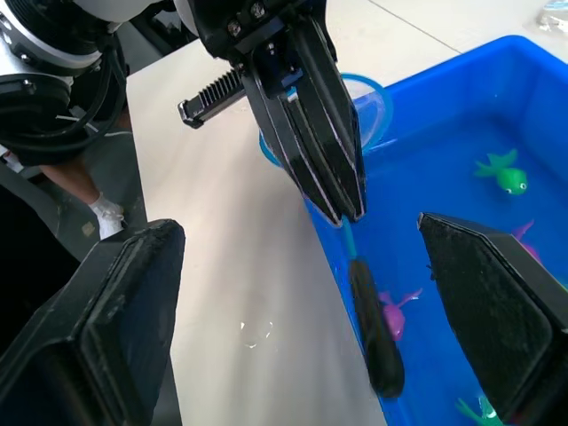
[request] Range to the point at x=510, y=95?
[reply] The point at x=510, y=95 sits about 27.2 centimetres away.
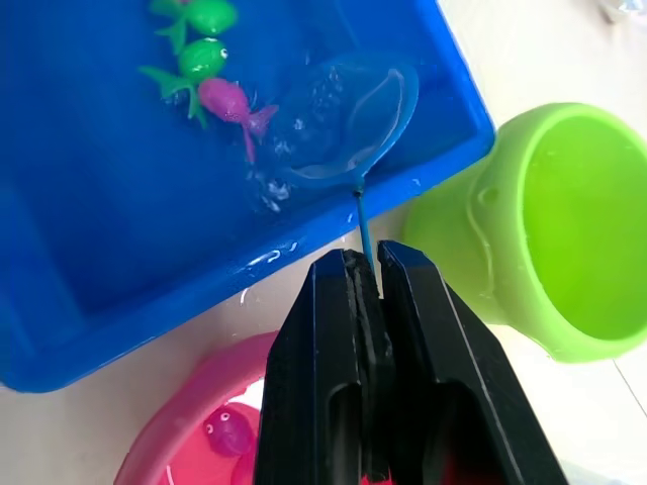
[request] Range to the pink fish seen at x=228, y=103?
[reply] The pink fish seen at x=228, y=103 sits about 17.6 centimetres away.
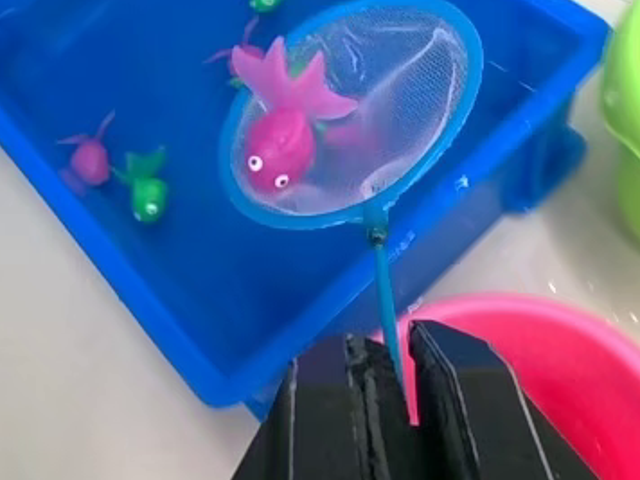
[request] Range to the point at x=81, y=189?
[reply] The point at x=81, y=189 sits about 34.7 centimetres away.
